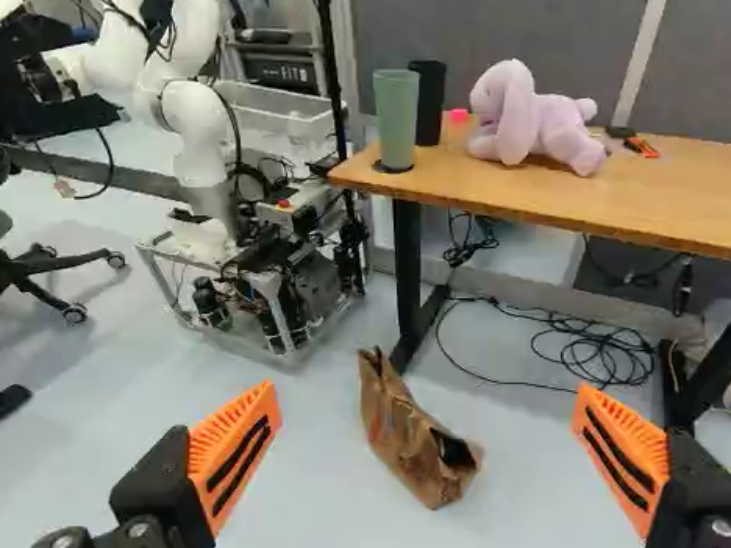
estimated 3D distance, pixel <525, 397> to the brown bag near <422, 437>: 511 millimeters.
measured distance pixel <345, 344> to pixel <19, 416>: 1035 millimeters.
more distant: pixel <553, 369> or the brown bag near <422, 437>: Pixel <553, 369>.
true distance pixel <553, 369> to pixel <38, 314>: 2080 millimeters.
pixel <525, 397> observed depth: 1102 millimeters.
